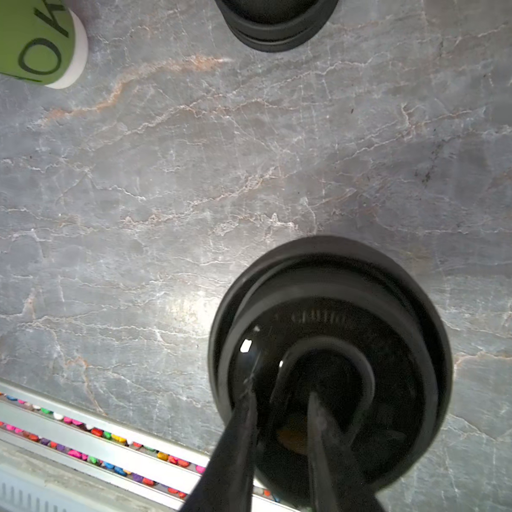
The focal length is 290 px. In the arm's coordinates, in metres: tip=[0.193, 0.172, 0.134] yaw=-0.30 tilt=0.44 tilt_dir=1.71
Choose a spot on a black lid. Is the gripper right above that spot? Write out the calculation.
Black lid: at (272, 25)
Spot straight below the gripper: (280, 413)
Gap right in the picture ≈ -0.026 m
Gap up in the picture ≈ 0.175 m
Picture right, in the arm's axes = (cos(yaw), sin(yaw)) = (cos(-0.30), sin(-0.30)) = (0.955, -0.296)
Picture up, in the arm's axes = (-sin(yaw), cos(yaw)) = (0.296, 0.955)
Move = gap right × picture right + gap up × picture up = -0.026 × (0.955, -0.296) + 0.175 × (0.296, 0.955) = (0.027, 0.175) m
Target = tip + move = (0.193, 0.172) + (0.027, 0.175) = (0.220, 0.347) m
Length of the move = √(0.027² + 0.175²) = 0.177 m
Lined up (within 0.02 m)? 0.177 ≥ 0.02, so no
